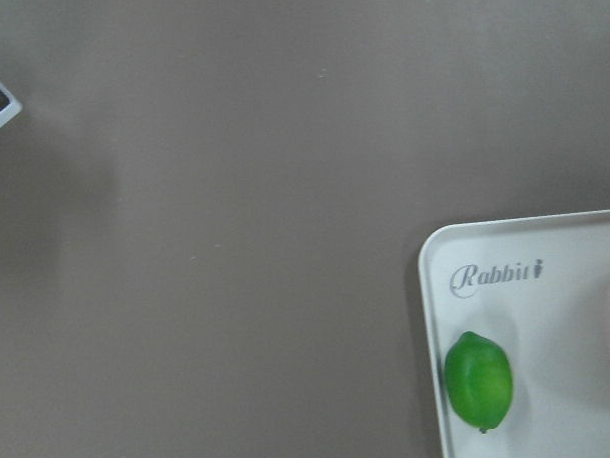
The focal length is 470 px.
checking depth order, pixel 230,403 or pixel 478,35 nearer the camera? Answer: Pixel 230,403 is nearer.
Kindly provide the distance between pixel 478,35 and pixel 467,411. Answer: Best guess: 34.2 cm.
Guess how far pixel 309,19 is from the lens. Answer: I'd say 43.5 cm.
Pixel 311,50 and pixel 467,411: which is further from the camera? Answer: Pixel 311,50 is the farther one.
Quick one: depth of pixel 85,417? Answer: Roughly 35.9 cm.
What's the range from the camera to pixel 117,206? Answer: It's about 38.8 cm away.
